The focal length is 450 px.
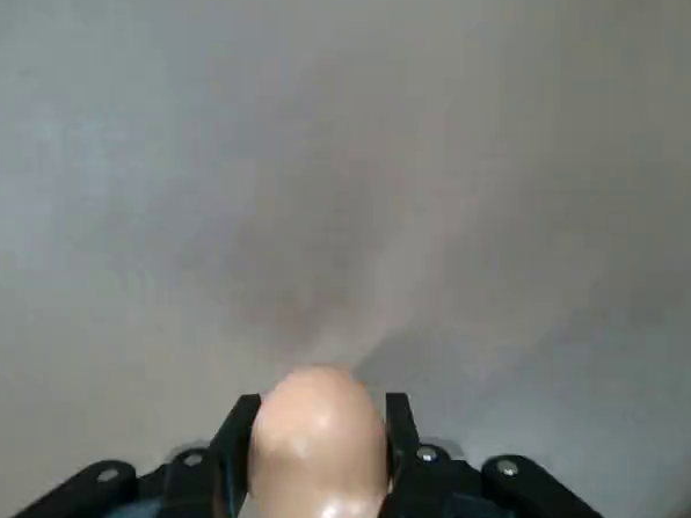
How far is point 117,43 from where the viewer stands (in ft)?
0.595

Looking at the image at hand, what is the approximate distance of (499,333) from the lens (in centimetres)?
20.1

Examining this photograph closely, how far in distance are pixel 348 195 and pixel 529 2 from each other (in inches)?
4.28

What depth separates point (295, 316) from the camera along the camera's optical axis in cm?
19.8

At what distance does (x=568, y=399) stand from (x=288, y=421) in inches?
5.59

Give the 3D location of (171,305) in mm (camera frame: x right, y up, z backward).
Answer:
(-76, -20, -196)

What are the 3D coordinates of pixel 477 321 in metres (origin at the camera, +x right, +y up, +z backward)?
(0.059, -0.028, -0.200)

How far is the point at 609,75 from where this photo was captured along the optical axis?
0.186 metres

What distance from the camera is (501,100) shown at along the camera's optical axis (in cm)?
18.6

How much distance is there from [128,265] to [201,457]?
0.372ft

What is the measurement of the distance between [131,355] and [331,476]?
11.8 cm

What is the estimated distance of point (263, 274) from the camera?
19.5 cm

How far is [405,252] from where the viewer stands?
195 millimetres

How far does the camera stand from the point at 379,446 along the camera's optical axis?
0.134 metres

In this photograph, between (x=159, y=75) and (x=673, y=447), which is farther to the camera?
(x=673, y=447)

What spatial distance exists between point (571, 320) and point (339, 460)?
130mm

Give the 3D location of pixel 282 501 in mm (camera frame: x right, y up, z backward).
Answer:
(-18, -67, -125)

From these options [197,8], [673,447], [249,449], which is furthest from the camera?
[673,447]

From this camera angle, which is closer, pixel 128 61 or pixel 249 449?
pixel 249 449

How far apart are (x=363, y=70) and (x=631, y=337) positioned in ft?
0.553

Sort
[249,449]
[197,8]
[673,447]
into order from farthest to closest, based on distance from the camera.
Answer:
[673,447], [197,8], [249,449]

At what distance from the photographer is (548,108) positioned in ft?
0.614
